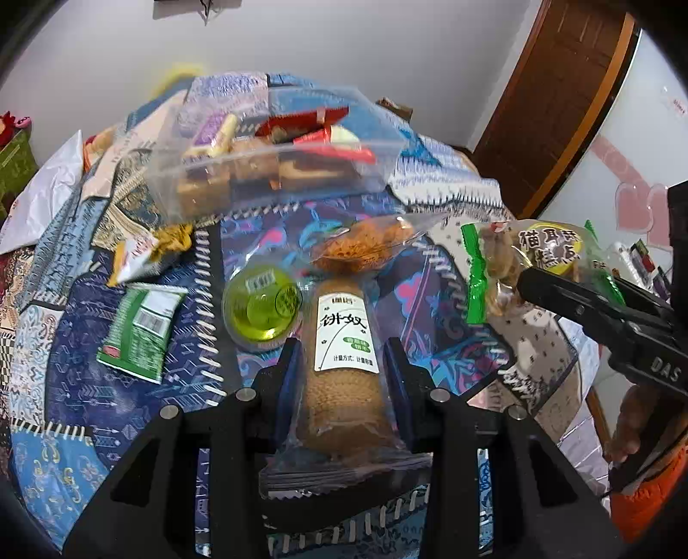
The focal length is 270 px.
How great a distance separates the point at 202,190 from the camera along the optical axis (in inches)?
8.14

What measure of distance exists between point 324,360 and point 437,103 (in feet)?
6.502

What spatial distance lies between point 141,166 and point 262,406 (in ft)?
1.229

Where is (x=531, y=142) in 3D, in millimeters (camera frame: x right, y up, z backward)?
(1323, 955, -1345)

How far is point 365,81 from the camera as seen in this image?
1.213 metres

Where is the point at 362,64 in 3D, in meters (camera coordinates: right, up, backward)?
(0.099, 1.176, -1.109)

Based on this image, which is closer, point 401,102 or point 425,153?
point 425,153

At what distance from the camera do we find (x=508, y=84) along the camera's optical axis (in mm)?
1312

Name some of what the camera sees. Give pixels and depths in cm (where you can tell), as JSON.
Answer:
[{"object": "patchwork cloth", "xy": [86, 366]}, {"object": "wooden door", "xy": [559, 107]}, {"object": "clear plastic box", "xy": [267, 159]}, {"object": "green packet", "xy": [142, 331], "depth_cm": 13.8}, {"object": "green jelly cup", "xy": [262, 305], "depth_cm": 15.8}, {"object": "white bag", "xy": [38, 193]}]

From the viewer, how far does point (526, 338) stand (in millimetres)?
195

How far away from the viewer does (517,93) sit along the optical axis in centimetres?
128.5

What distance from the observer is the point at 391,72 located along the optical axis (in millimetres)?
1197

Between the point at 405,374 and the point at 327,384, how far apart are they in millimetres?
29

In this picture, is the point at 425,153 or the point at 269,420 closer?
the point at 269,420

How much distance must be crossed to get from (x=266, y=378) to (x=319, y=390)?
20 millimetres

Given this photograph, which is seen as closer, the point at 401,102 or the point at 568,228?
the point at 568,228

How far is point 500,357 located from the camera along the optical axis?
7.07 inches

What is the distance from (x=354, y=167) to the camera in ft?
0.834
